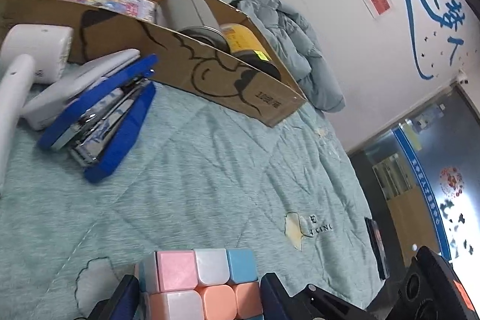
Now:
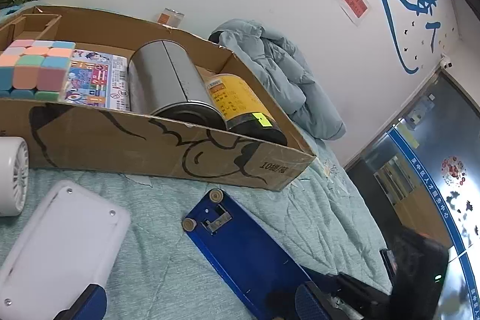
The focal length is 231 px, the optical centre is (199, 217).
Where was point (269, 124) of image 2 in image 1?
[266, 59]
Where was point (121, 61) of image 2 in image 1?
[150, 4]
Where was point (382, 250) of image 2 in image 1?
[367, 218]
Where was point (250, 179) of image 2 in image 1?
[246, 106]
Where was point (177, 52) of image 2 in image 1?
out of view
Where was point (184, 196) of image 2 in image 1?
[188, 102]
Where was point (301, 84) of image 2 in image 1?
[308, 56]
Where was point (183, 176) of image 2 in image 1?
[191, 90]
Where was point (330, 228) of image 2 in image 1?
[316, 171]
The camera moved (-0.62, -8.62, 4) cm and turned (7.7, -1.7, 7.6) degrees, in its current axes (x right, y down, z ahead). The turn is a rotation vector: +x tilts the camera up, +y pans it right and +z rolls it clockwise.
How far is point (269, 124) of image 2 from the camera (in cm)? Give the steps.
Match in image 1: (266, 59)
Lens distortion: too large to triangulate
Depth by eye ≈ 23.6 cm
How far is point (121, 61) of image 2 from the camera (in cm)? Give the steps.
Match in image 1: (150, 4)
Lens distortion: too large to triangulate
Depth by eye ≈ 27.7 cm
